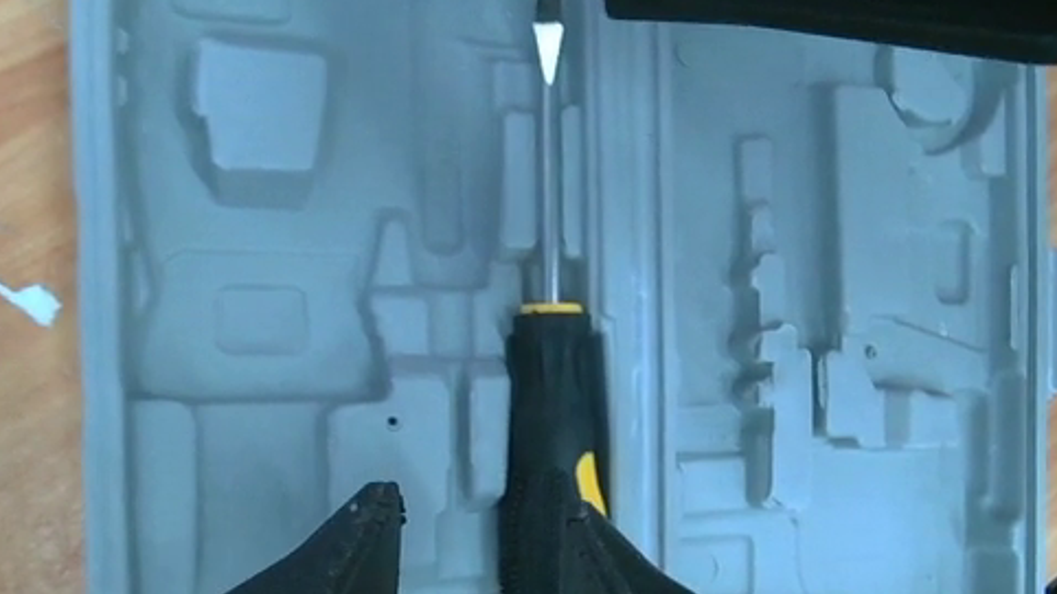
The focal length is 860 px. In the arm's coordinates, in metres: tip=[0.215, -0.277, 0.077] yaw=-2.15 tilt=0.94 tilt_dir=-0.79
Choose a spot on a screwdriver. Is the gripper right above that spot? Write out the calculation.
Screwdriver: at (551, 343)
Going straight down, the gripper lands at: (419, 491)
Gap right in the picture ≈ 0.027 m
Gap up in the picture ≈ 0.035 m
Picture right, in the arm's axes = (cos(yaw), sin(yaw)) = (cos(-2.15), sin(-2.15)) = (-0.547, -0.837)
Picture up, in the arm's axes = (-sin(yaw), cos(yaw)) = (0.837, -0.547)
Move = gap right × picture right + gap up × picture up = 0.027 × (-0.547, -0.837) + 0.035 × (0.837, -0.547) = (0.015, -0.042) m
Goal = tip + move = (0.215, -0.277) + (0.015, -0.042) = (0.230, -0.319) m
Distance to move = √(0.015² + (-0.042)²) = 0.045 m
Lined up (within 0.02 m)? 0.045 ≥ 0.02, so no
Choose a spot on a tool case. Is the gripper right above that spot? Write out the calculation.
Tool case: at (845, 321)
Going straight down, the gripper lands at: (419, 491)
Gap right in the picture ≈ 0.116 m
Gap up in the picture ≈ 0.046 m
Picture right, in the arm's axes = (cos(yaw), sin(yaw)) = (cos(-2.15), sin(-2.15)) = (-0.547, -0.837)
Picture up, in the arm's axes = (-sin(yaw), cos(yaw)) = (0.837, -0.547)
Move = gap right × picture right + gap up × picture up = 0.116 × (-0.547, -0.837) + 0.046 × (0.837, -0.547) = (-0.025, -0.122) m
Goal = tip + move = (0.215, -0.277) + (-0.025, -0.122) = (0.190, -0.399) m
Distance to move = √((-0.025)² + (-0.122)²) = 0.125 m
Lined up (within 0.02 m)? 0.125 ≥ 0.02, so no
